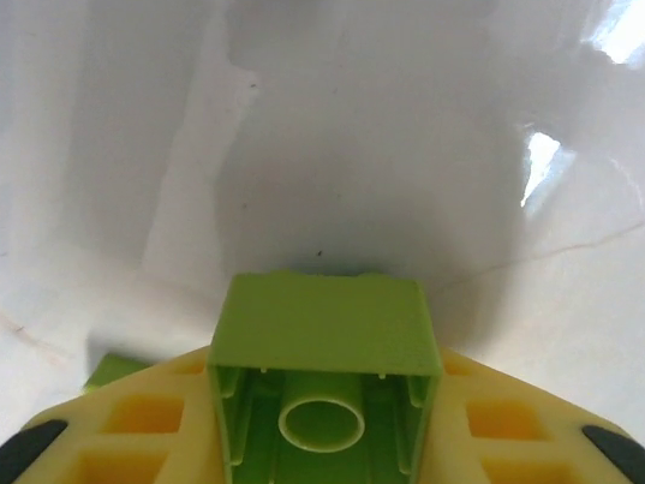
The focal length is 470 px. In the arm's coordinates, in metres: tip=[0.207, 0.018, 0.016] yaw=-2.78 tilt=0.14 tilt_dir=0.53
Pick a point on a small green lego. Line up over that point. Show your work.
Small green lego: at (324, 384)
Where the gripper would land: (322, 371)
Error right in the picture ~ 0.001 m
Error up in the picture ~ 0.012 m, after correcting for the viewing angle (in raw pixels, the point is below the landing spot)
Picture right, in the arm's axes = (cos(yaw), sin(yaw)) = (cos(-2.78), sin(-2.78)) = (-0.935, -0.354)
Picture up, in the arm's axes = (-sin(yaw), cos(yaw)) = (0.354, -0.935)
Move = error right * picture right + error up * picture up = 0.001 * (-0.935, -0.354) + 0.012 * (0.354, -0.935) = (0.003, -0.012) m
Target = tip + move = (0.207, 0.018) + (0.003, -0.012) = (0.210, 0.006) m
Distance to move = sqrt(0.003**2 + (-0.012)**2) = 0.012 m
Lined up to begin with (within 0.02 m)? 0.012 < 0.02, so yes
